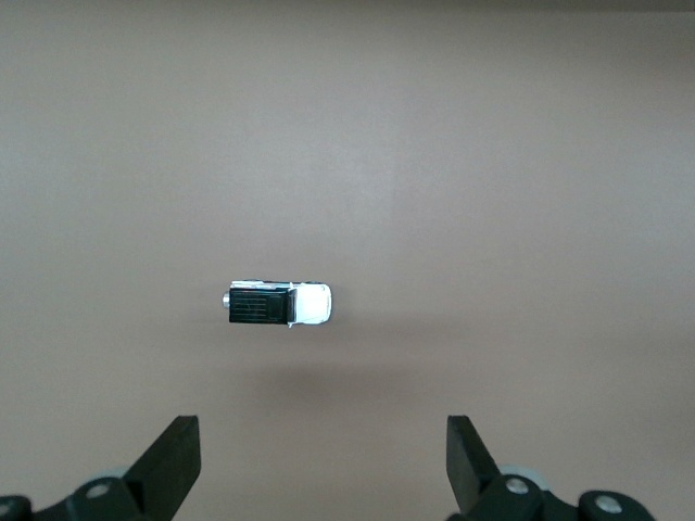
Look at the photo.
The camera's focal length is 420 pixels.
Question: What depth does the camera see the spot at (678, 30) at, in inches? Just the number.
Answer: 21.2

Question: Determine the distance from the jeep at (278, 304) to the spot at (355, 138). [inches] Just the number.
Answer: 9.1

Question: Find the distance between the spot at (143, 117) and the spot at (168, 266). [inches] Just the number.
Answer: 7.5

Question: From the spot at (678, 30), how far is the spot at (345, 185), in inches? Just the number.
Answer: 18.5

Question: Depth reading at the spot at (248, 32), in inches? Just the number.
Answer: 20.6

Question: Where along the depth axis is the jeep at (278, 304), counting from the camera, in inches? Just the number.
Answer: 19.9

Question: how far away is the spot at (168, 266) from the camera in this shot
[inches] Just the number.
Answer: 21.4

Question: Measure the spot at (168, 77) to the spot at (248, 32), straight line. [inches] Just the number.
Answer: 4.5

